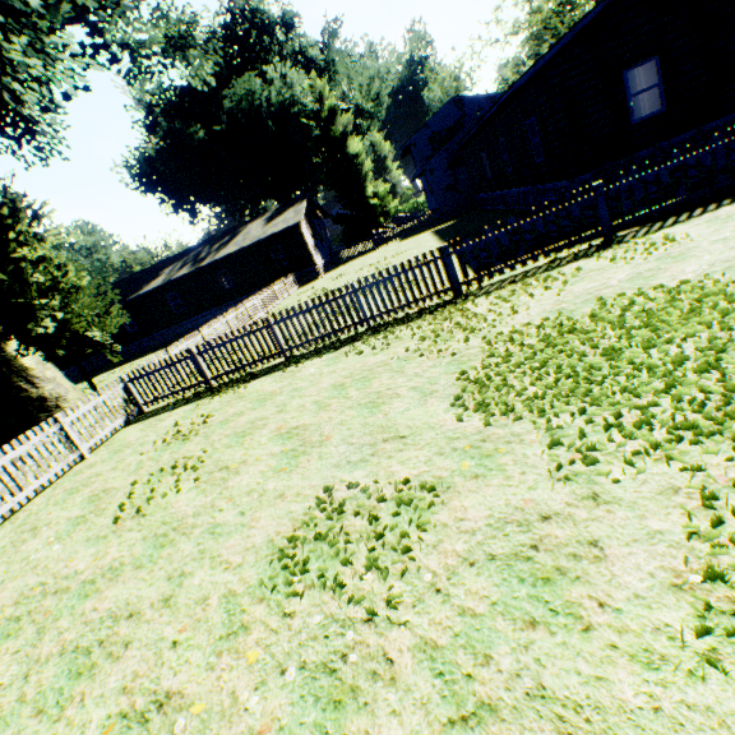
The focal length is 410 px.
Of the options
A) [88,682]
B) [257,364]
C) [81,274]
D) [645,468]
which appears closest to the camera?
[645,468]

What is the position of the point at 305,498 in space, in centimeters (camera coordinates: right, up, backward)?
(-72, -150, -469)

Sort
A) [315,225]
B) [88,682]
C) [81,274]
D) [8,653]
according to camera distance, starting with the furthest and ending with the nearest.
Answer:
1. [315,225]
2. [81,274]
3. [8,653]
4. [88,682]

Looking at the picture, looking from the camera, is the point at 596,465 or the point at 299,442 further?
the point at 299,442

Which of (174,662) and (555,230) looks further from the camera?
(555,230)

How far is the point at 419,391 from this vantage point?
241 inches

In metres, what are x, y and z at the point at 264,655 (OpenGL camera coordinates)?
(-0.76, -2.12, -3.01)

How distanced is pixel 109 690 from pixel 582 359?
573 cm

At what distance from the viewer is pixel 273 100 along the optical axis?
37651mm

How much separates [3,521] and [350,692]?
936 centimetres

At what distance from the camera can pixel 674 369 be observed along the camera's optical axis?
165 inches

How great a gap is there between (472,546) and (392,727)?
50.5 inches

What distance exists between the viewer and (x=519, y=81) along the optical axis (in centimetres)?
1270

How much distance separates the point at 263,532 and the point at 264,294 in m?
21.5

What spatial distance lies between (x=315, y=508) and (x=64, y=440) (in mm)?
8636

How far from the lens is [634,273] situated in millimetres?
7029

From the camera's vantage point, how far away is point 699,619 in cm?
220

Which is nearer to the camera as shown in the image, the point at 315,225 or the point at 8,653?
the point at 8,653

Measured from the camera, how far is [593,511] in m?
3.06

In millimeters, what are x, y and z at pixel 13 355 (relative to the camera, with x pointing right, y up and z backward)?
(-13290, 456, -15010)

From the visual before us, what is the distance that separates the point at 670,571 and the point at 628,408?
173cm

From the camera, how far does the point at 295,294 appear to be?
1128 inches

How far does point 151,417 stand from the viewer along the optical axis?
37.5 feet
